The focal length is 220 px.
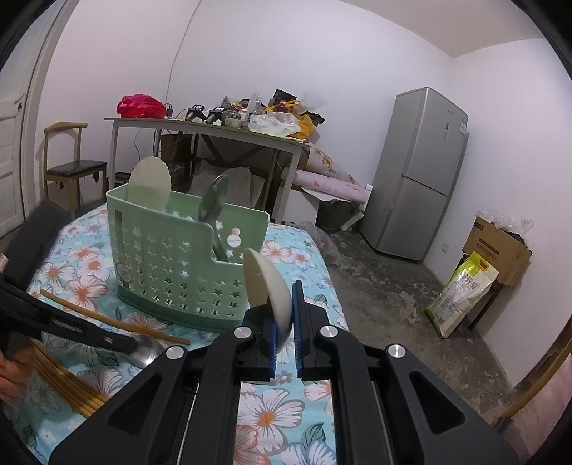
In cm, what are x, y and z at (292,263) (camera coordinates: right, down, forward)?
(1.7, 4.9, 40.8)

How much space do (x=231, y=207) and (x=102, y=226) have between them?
317 mm

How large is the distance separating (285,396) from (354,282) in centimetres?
130.5

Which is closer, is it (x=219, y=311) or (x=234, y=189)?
(x=219, y=311)

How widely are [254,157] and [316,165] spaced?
1.914 ft

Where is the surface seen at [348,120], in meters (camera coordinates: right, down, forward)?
(0.674, -1.196, 1.971)

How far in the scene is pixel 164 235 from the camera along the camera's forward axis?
0.597 feet

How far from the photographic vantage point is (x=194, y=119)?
1329 mm

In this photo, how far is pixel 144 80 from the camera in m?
1.443

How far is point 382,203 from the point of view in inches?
75.69

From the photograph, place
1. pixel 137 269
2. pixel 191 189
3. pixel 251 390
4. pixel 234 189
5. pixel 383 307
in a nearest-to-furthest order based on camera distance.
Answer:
pixel 251 390 < pixel 137 269 < pixel 383 307 < pixel 191 189 < pixel 234 189

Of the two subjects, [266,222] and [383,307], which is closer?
[266,222]

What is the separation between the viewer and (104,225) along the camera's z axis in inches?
13.30

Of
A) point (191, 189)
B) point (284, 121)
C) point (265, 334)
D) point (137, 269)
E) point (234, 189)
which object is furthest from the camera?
point (234, 189)

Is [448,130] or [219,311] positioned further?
[448,130]

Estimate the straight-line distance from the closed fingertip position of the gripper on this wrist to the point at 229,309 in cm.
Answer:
12.8

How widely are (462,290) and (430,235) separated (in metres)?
1.013

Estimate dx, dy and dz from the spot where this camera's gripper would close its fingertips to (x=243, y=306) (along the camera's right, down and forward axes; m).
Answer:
(-0.045, 0.041, 0.107)

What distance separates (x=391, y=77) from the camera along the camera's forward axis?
5.652 ft

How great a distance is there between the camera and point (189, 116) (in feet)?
4.191

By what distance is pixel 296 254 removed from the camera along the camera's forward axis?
443 mm

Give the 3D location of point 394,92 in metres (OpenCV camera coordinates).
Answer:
(1.210, -1.573, 1.797)

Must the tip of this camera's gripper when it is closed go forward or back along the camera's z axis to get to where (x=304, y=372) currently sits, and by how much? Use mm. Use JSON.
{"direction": "back", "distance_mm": 63}

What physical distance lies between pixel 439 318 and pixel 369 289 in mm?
518

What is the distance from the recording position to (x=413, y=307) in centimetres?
123.7

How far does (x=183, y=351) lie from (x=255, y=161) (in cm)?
195.6

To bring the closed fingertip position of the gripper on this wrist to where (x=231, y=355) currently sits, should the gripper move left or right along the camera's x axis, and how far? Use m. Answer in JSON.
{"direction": "left", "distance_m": 0.018}
